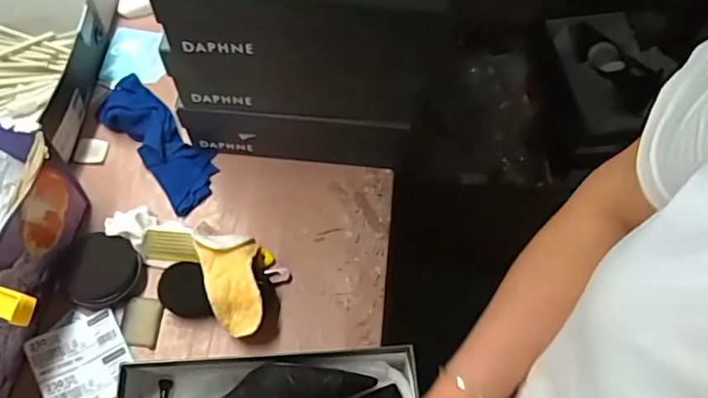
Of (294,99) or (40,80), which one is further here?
(40,80)

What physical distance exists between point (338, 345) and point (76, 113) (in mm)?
473

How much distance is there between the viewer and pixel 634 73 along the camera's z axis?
107.3 centimetres

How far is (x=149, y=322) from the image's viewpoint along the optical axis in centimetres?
63.5

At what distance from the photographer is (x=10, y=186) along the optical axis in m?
0.607

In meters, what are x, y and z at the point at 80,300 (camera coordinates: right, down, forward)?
(-0.324, 0.120, 0.641)

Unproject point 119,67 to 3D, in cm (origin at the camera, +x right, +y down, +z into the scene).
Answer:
(-35.1, -19.3, 84.3)

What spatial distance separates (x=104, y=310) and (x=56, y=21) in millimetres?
450

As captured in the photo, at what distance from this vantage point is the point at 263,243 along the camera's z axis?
0.702 meters

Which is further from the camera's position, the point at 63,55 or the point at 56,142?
the point at 63,55

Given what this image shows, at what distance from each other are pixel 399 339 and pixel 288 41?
48.06 inches

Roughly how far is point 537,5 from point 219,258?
0.961m

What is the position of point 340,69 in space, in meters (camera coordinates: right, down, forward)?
(-0.016, -0.139, 0.622)

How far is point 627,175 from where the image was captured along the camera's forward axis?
0.400 meters

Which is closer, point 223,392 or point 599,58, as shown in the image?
point 223,392

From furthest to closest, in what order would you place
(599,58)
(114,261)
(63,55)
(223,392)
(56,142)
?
(599,58)
(63,55)
(56,142)
(114,261)
(223,392)

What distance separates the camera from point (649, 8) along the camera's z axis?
1223 millimetres

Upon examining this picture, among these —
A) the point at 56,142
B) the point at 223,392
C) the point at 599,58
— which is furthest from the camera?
the point at 599,58

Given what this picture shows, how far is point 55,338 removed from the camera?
61.6 centimetres

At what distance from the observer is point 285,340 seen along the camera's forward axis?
2.079 ft

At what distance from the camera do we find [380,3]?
517 millimetres

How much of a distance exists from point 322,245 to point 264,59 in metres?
0.240

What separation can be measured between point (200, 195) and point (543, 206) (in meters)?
0.725
